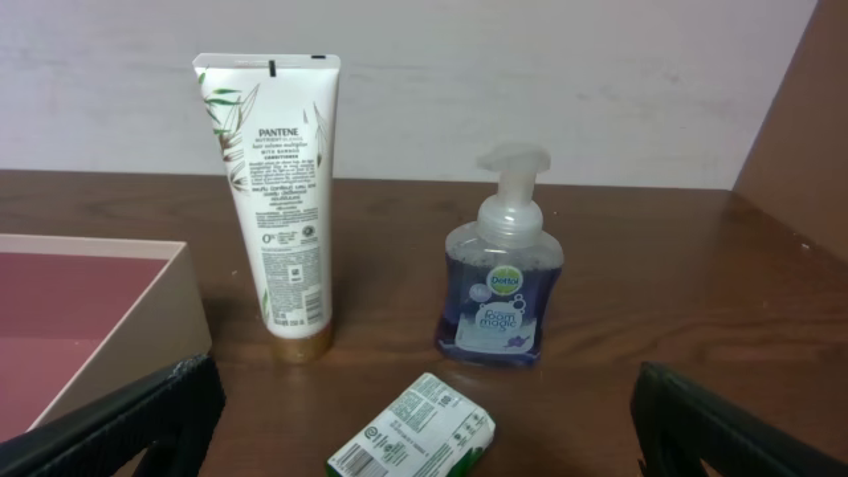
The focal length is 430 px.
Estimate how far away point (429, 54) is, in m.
0.524
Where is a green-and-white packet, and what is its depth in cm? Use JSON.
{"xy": [412, 431], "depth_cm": 24.3}
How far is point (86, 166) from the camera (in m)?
0.572
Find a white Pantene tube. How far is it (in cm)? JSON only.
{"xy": [281, 199], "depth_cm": 25.6}
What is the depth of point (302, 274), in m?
0.284
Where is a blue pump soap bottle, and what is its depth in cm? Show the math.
Location: (500, 284)
Opposite edges: (447, 248), (562, 260)
Size in pixels = √((562 - 447)² + (260 - 248)²) = 116 px
Physical size ≈ 7.6 cm
Distance from the camera = focal length × physical size / size in pixels = 430 × 7.6 / 116 = 28.2 cm
